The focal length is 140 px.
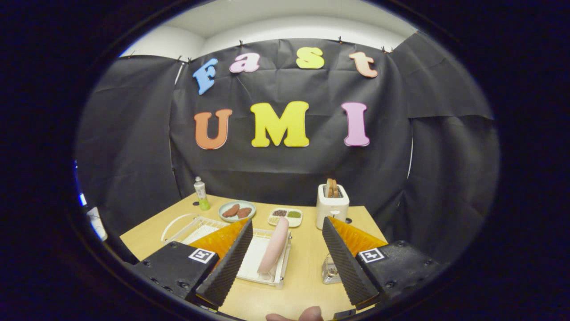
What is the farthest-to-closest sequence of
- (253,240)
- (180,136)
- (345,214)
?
(180,136)
(345,214)
(253,240)

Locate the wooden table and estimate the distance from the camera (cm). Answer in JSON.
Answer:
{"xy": [307, 249], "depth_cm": 42.7}

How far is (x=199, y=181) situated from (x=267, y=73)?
85.1cm

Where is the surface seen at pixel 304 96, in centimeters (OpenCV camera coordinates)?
(9.1, -46.5, 77.1)

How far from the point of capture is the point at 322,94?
2.488 ft

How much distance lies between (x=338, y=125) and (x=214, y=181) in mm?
915

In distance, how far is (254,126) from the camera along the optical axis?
826 millimetres

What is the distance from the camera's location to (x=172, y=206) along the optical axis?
60.9cm

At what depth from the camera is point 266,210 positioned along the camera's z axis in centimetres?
73.9

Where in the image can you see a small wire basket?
[330, 270]

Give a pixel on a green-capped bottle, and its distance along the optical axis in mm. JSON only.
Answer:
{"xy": [201, 193], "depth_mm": 635}

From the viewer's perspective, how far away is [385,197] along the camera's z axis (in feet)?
2.707

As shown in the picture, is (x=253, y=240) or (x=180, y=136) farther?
(x=180, y=136)

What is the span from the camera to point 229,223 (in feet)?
1.918

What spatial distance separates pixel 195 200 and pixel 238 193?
30.8 centimetres

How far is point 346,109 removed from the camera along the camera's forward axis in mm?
756

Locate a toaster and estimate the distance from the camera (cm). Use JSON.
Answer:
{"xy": [332, 206], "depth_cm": 51.0}

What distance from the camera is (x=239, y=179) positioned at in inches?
35.06

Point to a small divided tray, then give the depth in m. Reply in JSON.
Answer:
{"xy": [287, 214], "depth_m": 0.677}

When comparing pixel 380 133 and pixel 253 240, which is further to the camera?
pixel 380 133

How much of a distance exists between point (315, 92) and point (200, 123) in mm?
802

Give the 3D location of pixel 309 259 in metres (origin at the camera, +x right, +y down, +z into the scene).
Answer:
(0.067, 0.364, 0.370)

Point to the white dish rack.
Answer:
[263,277]
